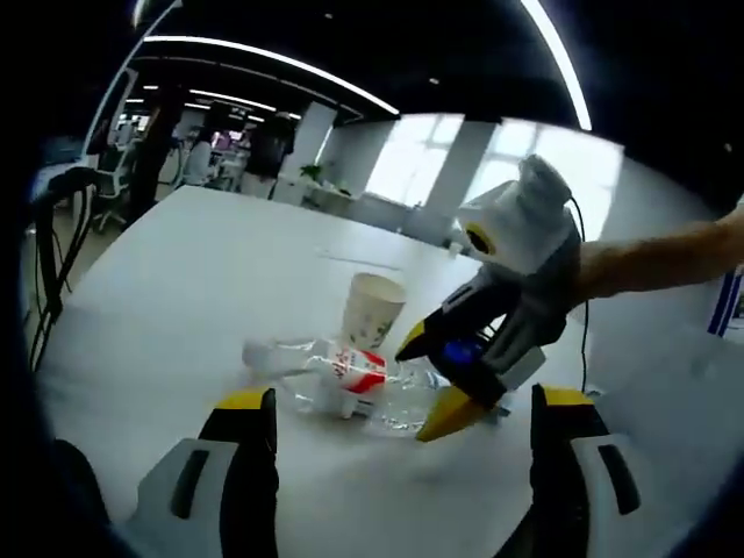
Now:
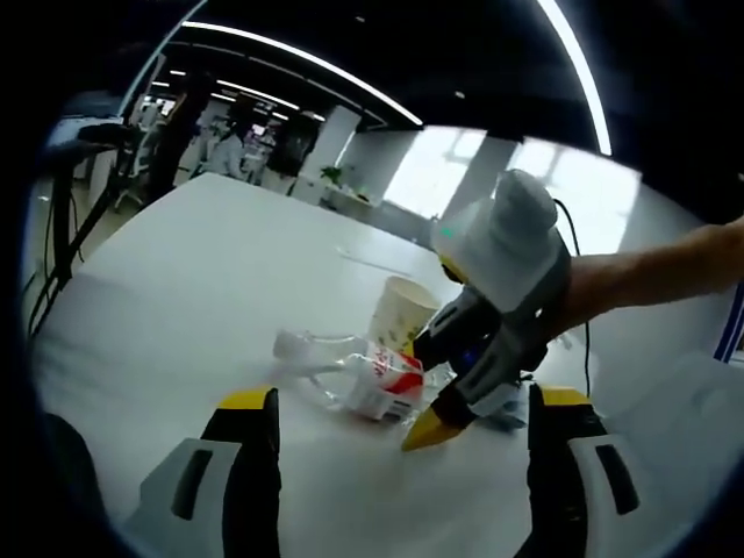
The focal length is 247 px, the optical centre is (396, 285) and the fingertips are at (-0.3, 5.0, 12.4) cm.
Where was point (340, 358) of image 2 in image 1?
[303, 361]
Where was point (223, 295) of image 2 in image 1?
[201, 308]
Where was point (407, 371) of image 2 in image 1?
[369, 370]
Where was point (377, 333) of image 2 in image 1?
[348, 330]
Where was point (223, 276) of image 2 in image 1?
[202, 289]
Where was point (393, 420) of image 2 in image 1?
[361, 418]
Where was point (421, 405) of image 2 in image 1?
[386, 401]
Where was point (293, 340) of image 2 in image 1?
[258, 348]
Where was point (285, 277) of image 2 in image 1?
[261, 283]
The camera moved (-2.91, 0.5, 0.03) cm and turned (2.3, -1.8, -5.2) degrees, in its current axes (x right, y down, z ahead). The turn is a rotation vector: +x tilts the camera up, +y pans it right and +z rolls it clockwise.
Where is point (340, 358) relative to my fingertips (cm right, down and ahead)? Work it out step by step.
Same point in image 1: (303, 361)
Lens distortion: too large to triangulate
Depth ≈ 17.1 cm
Right of the camera ≈ -4.1 cm
Down from the camera ≈ 5.3 cm
Offset = (right, down, depth) - fingertips = (-4.1, 5.3, 17.1) - (-0.3, 5.0, 12.4) = (-3.8, 0.3, 4.7) cm
Between the fingers? no
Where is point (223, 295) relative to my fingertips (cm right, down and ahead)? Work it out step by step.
Same point in image 1: (201, 308)
Lens distortion: too large to triangulate
Depth ≈ 21.8 cm
Right of the camera ≈ -18.6 cm
Down from the camera ≈ 1.1 cm
Offset = (right, down, depth) - fingertips = (-18.6, 1.1, 21.8) - (-0.3, 5.0, 12.4) = (-18.3, -3.9, 9.4) cm
Between the fingers? no
